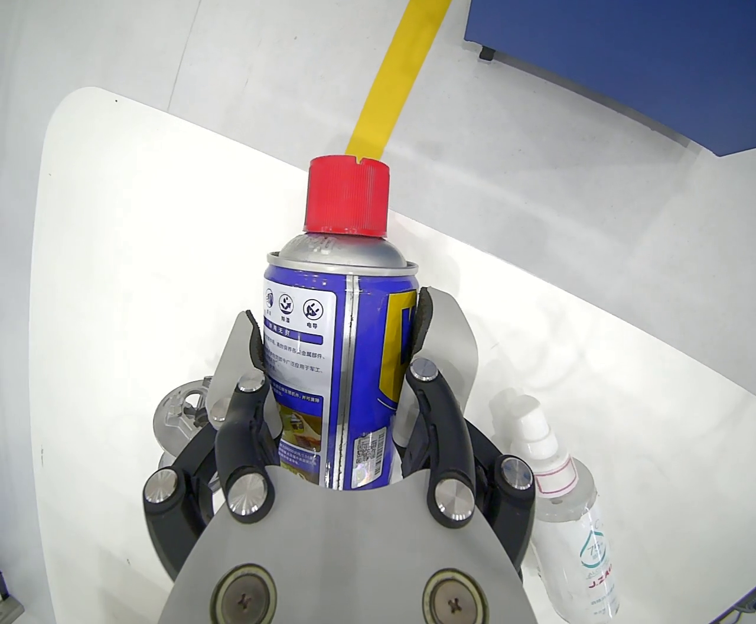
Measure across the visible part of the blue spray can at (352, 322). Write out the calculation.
Real span ≈ 5.3 cm
Edges: (263, 317), (411, 326)
Apparent span = √((411 − 263)² + (326 − 317)²) = 148 px
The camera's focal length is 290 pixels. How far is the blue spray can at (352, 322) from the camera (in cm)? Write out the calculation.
Depth = focal length × real span / apparent span = 290 × 5.3 / 148 = 10.4 cm
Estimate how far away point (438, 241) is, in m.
0.137
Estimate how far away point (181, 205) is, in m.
0.163
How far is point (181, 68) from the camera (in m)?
0.836
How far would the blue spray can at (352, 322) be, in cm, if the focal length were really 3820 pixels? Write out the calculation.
Depth = focal length × real span / apparent span = 3820 × 5.3 / 148 = 136.8 cm
